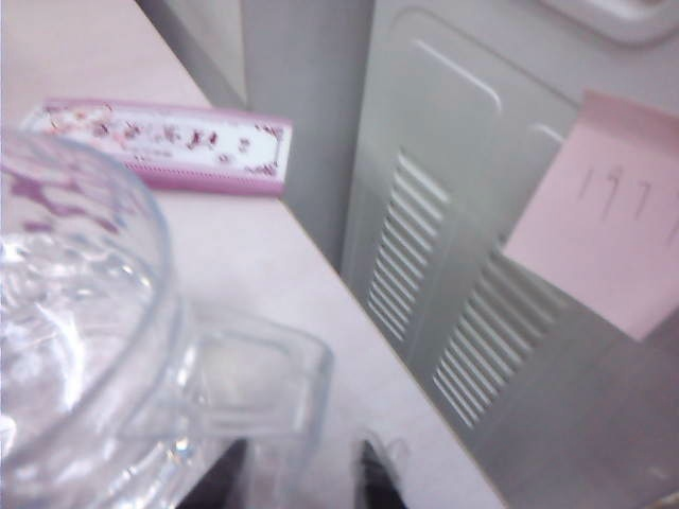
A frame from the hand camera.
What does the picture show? A clear glass mug and a pink and white box sit on a pale table, beside a grey vented panel with a pink sticky note on it.
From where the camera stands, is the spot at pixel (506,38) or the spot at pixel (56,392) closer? spot at pixel (56,392)
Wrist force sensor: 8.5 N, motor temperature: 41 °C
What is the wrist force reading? 8.5 N
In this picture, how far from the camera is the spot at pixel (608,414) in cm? 24.3
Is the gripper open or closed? It looks open.
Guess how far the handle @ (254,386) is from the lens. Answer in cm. 16.7
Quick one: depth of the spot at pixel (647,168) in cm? 17.5
